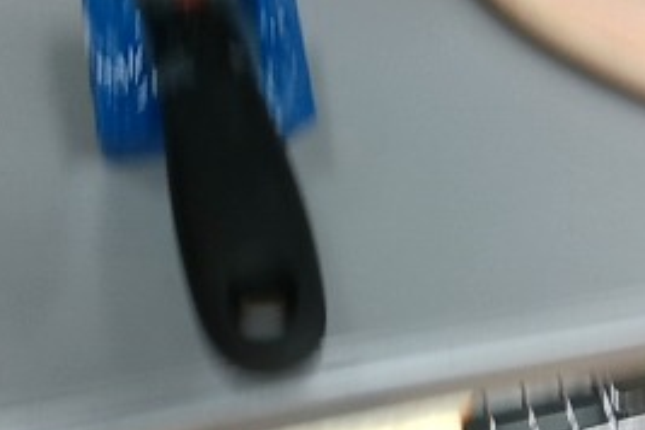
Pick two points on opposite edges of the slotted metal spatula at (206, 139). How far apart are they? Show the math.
Actual size: about 2.1 cm
Opposite edges: (168, 150), (271, 122)
Size in the image = sqrt((271 - 168)^2 + (150 - 122)^2) = 107 px
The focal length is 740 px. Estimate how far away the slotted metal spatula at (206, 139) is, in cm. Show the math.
Distance = focal length * actual size / size in the image = 740 * 2.1 / 107 = 14.5 cm
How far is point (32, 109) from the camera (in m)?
0.202
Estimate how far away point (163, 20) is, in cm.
16.7
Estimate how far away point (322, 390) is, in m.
0.189
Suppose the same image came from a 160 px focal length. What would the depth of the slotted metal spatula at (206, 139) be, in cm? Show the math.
Distance = focal length * actual size / size in the image = 160 * 2.1 / 107 = 3.1 cm
